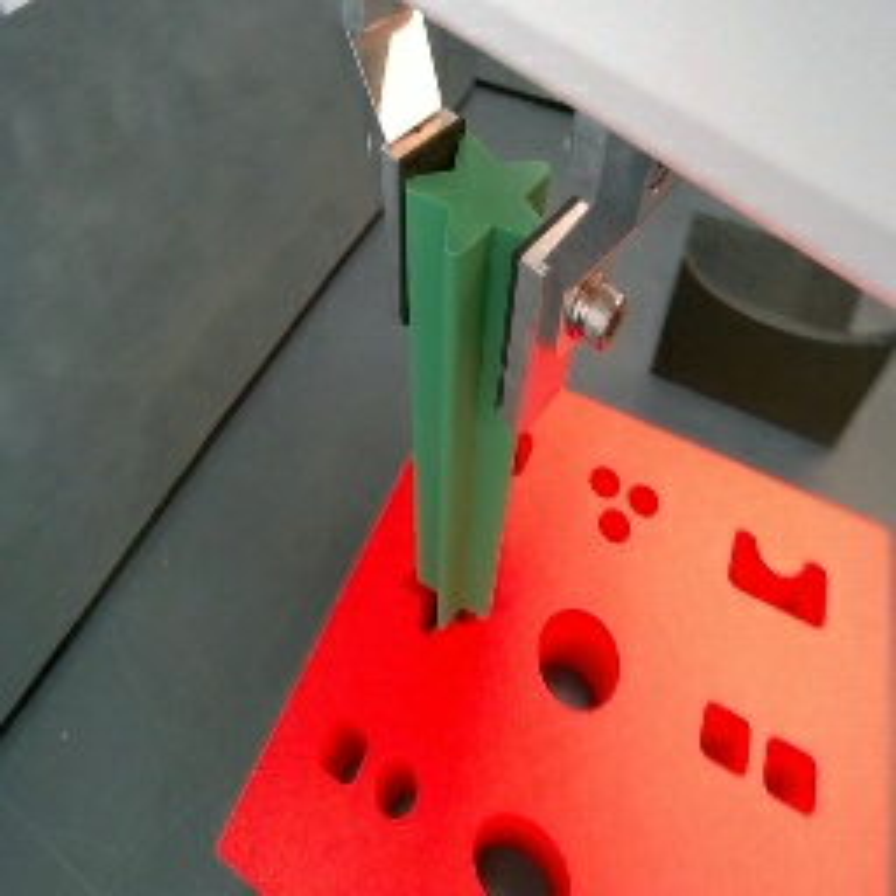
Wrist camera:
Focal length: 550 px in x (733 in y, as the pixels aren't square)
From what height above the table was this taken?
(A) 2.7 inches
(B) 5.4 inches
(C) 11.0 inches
C
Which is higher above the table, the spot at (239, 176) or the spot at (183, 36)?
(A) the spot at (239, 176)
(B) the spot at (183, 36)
B
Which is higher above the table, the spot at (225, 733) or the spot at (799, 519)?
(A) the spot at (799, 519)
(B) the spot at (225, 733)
A
